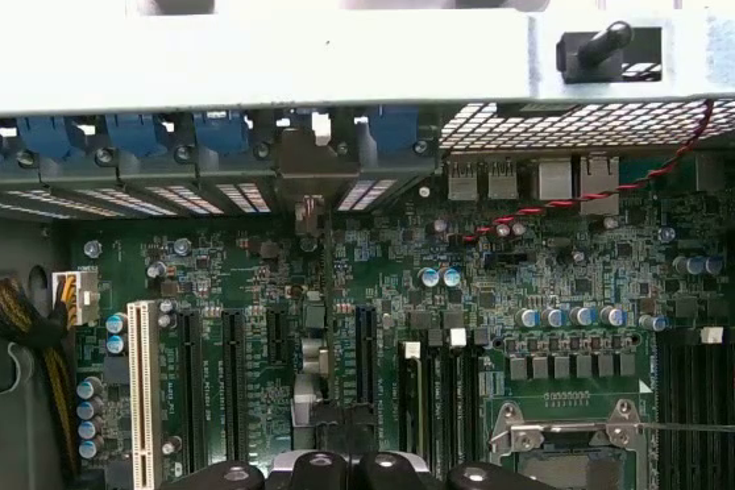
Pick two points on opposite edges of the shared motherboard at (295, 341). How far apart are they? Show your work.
Physical size ≈ 28.1 cm
Edge pixels: (77, 334), (673, 354)
Apparent size = sqrt((673 - 77)^2 + (354 - 334)^2) = 596 px
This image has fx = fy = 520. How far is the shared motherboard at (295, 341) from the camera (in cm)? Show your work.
Depth = focal length * physical size / apparent size = 520 * 28.1 / 596 = 24.5 cm
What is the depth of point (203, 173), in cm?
13.5
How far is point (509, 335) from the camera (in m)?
0.244
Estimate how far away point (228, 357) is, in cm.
24.0
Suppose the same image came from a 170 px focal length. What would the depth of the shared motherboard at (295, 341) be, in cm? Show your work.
Depth = focal length * physical size / apparent size = 170 * 28.1 / 596 = 8.0 cm
